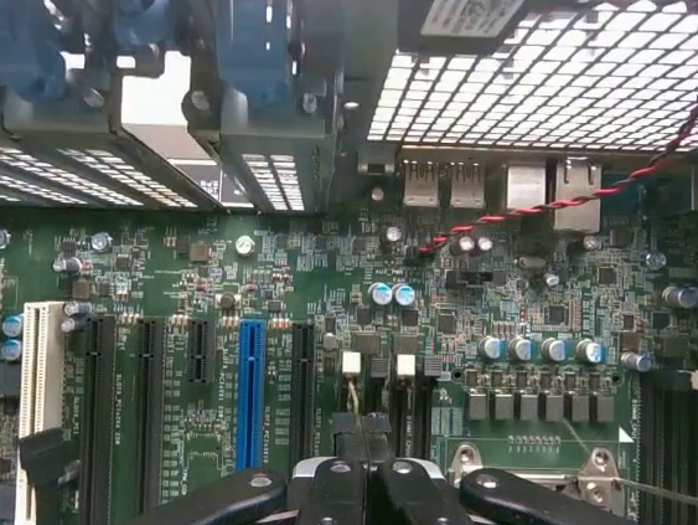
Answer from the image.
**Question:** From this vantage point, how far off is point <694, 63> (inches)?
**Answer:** 4.2 inches

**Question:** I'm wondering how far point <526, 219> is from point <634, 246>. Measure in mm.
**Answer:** 53 millimeters

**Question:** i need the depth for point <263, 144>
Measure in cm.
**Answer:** 9.9 centimeters

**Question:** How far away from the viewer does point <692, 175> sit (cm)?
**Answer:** 18.5 centimeters

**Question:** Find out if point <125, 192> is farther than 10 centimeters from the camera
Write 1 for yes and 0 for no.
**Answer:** 1

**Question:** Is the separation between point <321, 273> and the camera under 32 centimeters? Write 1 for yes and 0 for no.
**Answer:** 1

